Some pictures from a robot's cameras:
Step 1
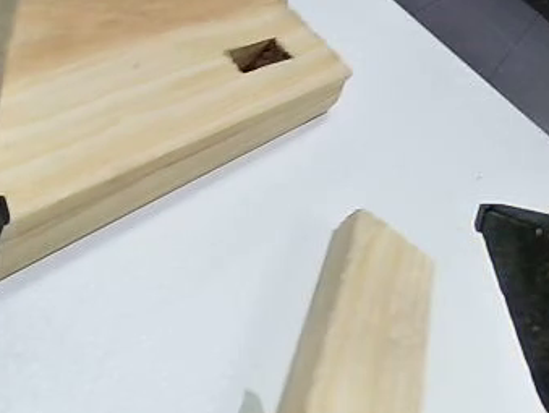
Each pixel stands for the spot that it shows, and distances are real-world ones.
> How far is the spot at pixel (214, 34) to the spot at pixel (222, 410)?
13.9 centimetres
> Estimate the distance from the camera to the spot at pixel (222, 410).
14.4 centimetres
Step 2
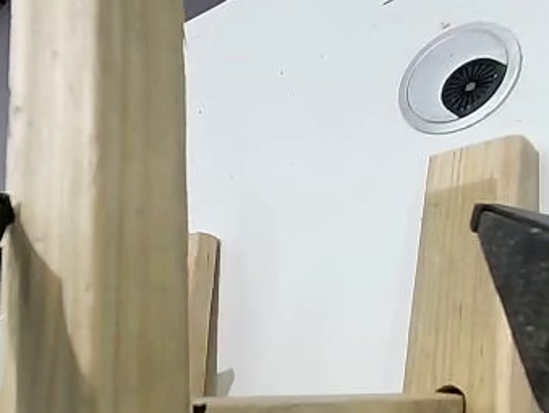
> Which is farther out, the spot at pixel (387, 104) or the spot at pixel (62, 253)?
The spot at pixel (387, 104)
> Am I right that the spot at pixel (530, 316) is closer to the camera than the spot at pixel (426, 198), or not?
Yes
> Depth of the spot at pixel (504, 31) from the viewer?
24.2 centimetres
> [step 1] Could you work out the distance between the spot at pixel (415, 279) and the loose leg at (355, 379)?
5.0 centimetres
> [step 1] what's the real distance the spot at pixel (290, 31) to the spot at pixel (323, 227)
9.4 centimetres
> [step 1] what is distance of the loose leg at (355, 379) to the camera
14.2 centimetres
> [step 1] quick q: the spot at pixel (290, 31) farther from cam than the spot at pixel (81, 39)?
Yes
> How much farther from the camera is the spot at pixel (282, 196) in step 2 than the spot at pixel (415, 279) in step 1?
13.7 centimetres
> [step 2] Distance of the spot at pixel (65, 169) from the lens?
7.2 centimetres
